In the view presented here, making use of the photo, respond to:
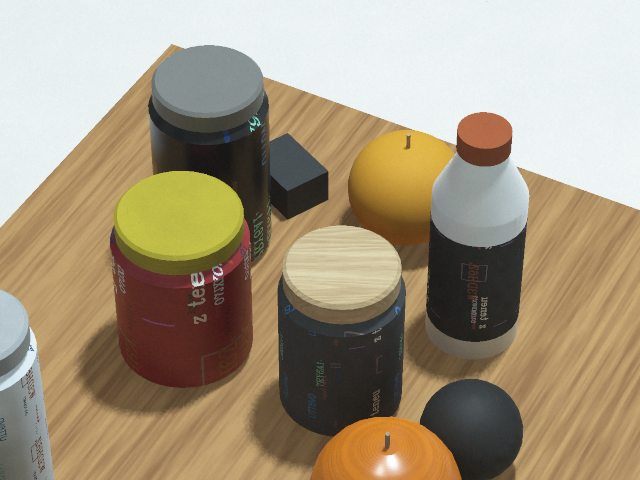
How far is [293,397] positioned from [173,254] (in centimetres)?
10.8

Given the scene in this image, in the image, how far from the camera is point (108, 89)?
4.796 feet

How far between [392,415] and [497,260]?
0.106 meters

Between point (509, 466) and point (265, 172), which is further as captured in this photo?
point (265, 172)

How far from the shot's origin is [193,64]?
128.0 centimetres

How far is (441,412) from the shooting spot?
119.3 cm

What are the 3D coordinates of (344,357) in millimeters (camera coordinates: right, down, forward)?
(13, 63, 1193)

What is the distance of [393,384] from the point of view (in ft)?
4.040

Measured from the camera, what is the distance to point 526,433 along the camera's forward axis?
124.8 centimetres

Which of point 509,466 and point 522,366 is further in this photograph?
point 522,366

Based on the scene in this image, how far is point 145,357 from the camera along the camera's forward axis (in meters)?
1.256

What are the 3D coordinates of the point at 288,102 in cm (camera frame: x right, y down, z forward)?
(-2.1, -9.0, 145.2)

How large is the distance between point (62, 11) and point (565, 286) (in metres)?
0.417

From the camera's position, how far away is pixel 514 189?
3.989 ft

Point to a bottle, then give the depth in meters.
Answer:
(477, 242), 1.223 meters

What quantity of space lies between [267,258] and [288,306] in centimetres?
15.6

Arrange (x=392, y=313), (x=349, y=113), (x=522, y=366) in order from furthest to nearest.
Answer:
(x=349, y=113), (x=522, y=366), (x=392, y=313)

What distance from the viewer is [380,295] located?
117.7 cm
